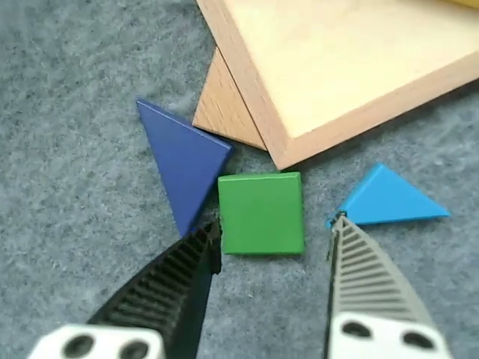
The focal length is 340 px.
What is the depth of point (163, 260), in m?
0.102
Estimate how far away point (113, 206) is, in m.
0.163
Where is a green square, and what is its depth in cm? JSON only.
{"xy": [262, 213], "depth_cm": 14.2}
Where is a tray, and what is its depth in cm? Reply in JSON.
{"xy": [243, 68], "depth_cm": 13.9}
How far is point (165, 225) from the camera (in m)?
0.160
